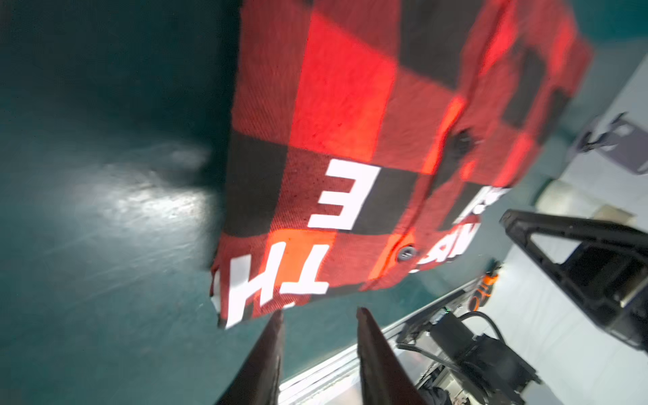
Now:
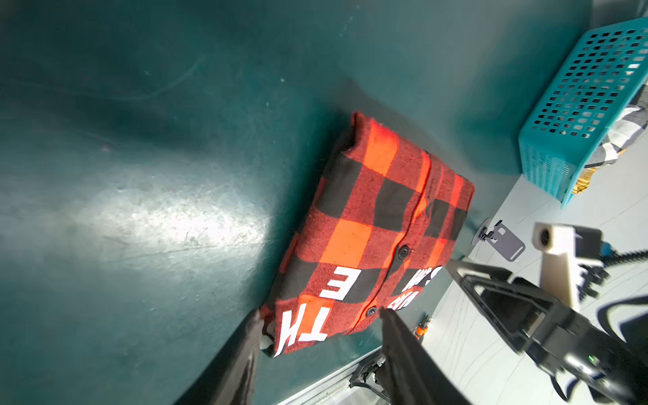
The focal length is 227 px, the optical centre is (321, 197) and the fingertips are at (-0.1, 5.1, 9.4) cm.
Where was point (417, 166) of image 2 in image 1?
out of view
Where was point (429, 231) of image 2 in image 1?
[510, 111]
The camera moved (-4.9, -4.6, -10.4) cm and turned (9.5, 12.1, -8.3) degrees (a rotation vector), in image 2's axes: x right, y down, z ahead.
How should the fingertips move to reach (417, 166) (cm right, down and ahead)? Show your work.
Same point in image 1: out of view, so can't triangulate
Estimated depth ≈ 18.4 cm
Right of the camera ≈ 7.7 cm
Down from the camera ≈ -2.3 cm
Offset = (right, down, depth) − fingertips = (7.7, -2.3, 18.4) − (-0.1, 5.1, 9.4) = (7.8, -7.4, 9.0) cm
Between the fingers? no
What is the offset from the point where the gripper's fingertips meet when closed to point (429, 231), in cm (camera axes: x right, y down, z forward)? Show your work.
Same point in image 1: (510, 111)
Lens distortion: small, but non-square pixels can throw off triangulation
Estimated depth ≈ 24.1 cm
Right of the camera ≈ 11.4 cm
Down from the camera ≈ 3.4 cm
Offset = (right, down, depth) − fingertips = (11.4, 3.4, 24.1) − (-0.1, 5.1, 9.4) = (11.5, -1.7, 14.7) cm
Between the fingers? no
